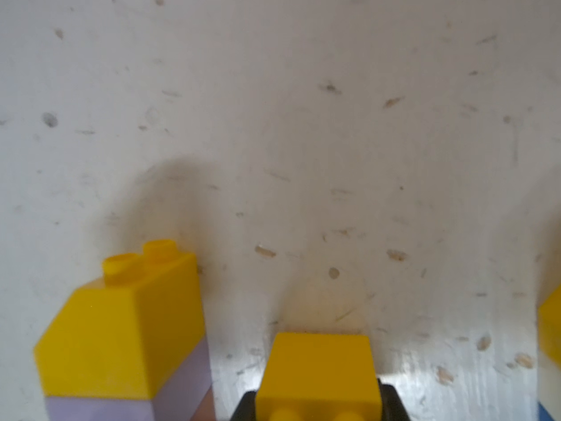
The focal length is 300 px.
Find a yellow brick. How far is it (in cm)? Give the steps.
Position in the image: (320, 395)
Endpoints: (257, 394), (380, 399)
Size in the image = √((380 − 257)² + (399 − 394)²) = 123 px
Real size ≈ 3.1 cm
Depth = focal length × real size ÷ size in the image = 300 × 3.1 ÷ 123 = 7.6 cm
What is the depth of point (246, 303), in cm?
10.8
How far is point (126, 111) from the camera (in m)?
0.097
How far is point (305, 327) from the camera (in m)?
0.108
